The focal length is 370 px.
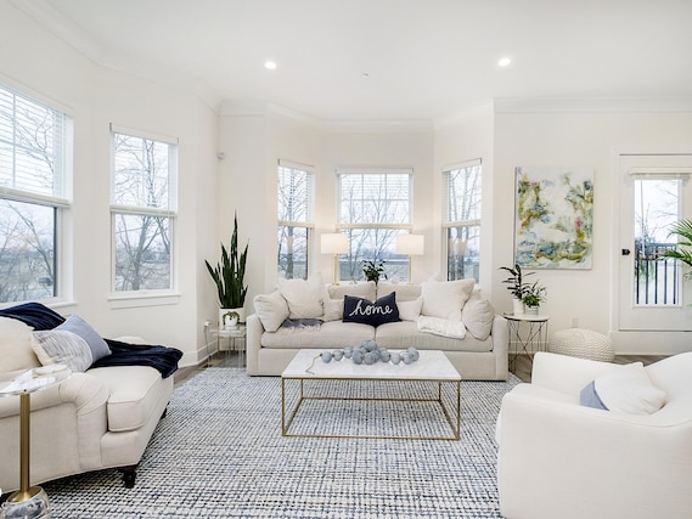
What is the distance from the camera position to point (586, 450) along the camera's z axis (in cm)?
140

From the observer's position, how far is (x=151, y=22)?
113 inches

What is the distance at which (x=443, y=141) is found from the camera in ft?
16.1

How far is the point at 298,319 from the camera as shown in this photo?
371 cm

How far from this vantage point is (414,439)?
2278 mm

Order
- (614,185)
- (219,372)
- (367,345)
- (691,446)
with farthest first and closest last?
(614,185), (219,372), (367,345), (691,446)

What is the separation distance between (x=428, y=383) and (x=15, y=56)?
160 inches

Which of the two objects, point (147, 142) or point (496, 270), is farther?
point (496, 270)

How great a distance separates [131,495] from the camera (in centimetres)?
174

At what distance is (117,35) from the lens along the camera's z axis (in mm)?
3062

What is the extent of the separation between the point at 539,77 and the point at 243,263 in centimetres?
371

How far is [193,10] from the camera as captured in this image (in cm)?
271

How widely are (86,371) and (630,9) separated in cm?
437

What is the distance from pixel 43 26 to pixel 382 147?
3623 mm

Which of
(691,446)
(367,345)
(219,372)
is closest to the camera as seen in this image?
(691,446)

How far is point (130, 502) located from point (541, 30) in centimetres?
412

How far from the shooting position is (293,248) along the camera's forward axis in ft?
15.9

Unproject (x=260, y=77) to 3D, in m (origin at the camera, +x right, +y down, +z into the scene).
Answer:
(-0.89, -1.90, 3.80)

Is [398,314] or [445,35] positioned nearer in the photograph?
[445,35]

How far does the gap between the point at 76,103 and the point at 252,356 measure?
2.68 metres

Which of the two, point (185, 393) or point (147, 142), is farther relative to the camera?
point (147, 142)

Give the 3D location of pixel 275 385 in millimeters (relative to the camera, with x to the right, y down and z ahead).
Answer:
(-623, 1114, 3219)

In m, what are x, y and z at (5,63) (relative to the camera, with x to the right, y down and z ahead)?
(-2.32, -1.33, 2.46)
